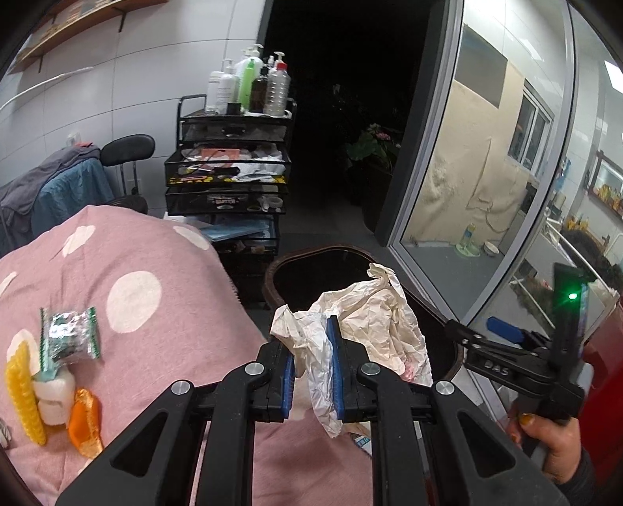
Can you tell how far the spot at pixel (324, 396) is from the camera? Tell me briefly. From where the picture was taken, the spot at pixel (324, 396) is about 8.5 centimetres away.
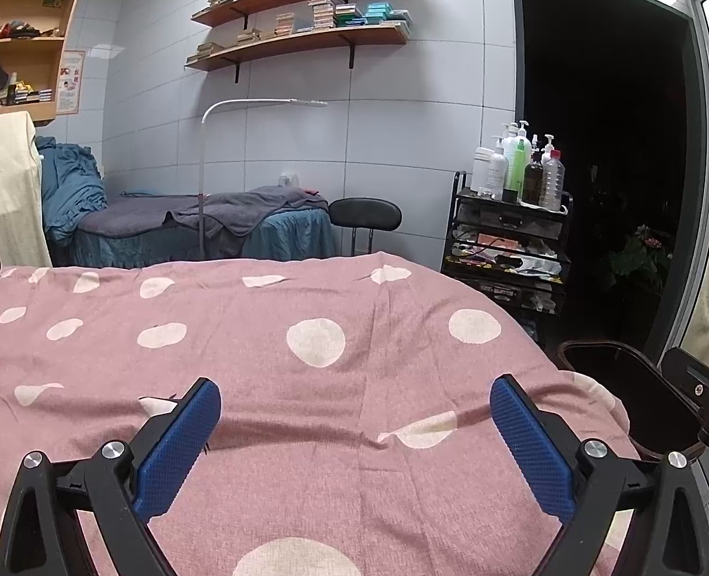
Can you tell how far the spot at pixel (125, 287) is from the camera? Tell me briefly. From where the picture was taken, the spot at pixel (125, 287) is about 51.0 centimetres away.
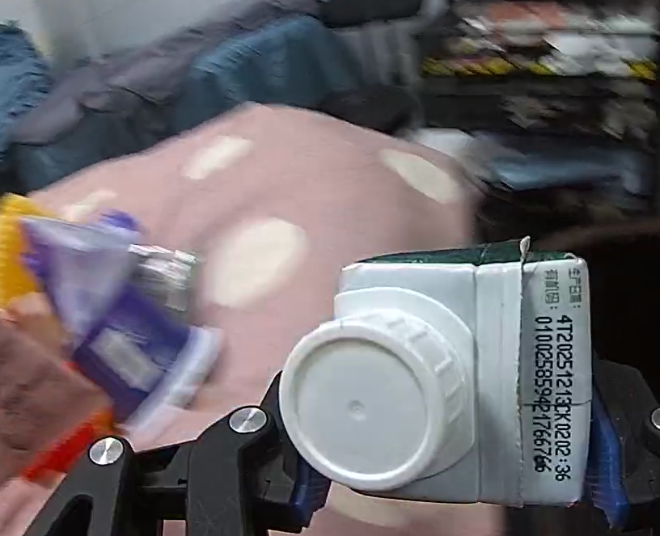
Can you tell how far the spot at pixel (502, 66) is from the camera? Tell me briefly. From where the picture was taken, the spot at pixel (502, 66) is about 57.1 centimetres away.
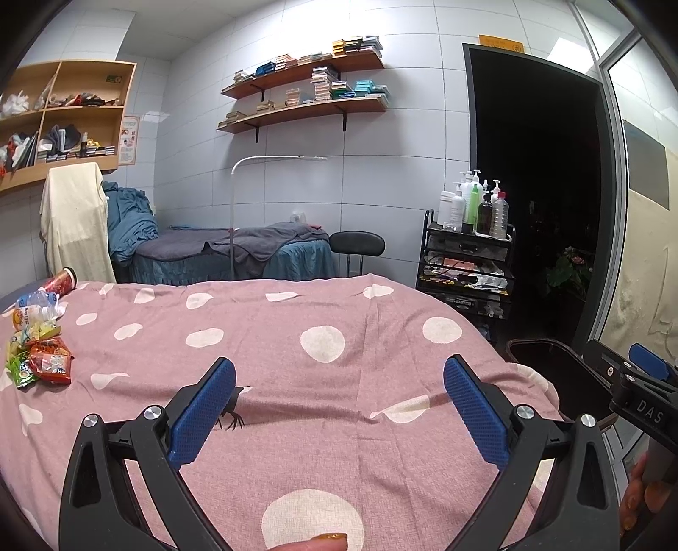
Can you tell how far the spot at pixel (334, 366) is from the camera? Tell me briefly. From where the picture was taken, the spot at pixel (334, 366) is about 36.1 centimetres away.
